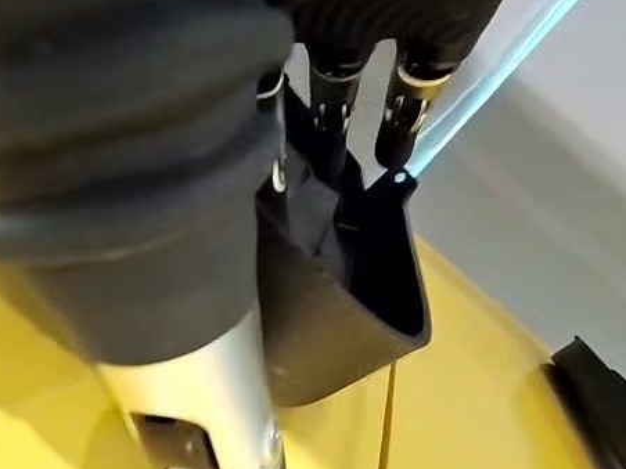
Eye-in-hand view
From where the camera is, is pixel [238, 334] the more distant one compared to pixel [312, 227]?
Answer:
no
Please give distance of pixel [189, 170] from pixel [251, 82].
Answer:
17 mm
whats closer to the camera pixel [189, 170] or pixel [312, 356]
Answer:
pixel [189, 170]
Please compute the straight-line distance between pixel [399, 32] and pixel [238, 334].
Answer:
78 mm
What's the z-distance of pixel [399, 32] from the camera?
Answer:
105 mm
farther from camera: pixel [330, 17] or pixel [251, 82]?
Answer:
pixel [330, 17]
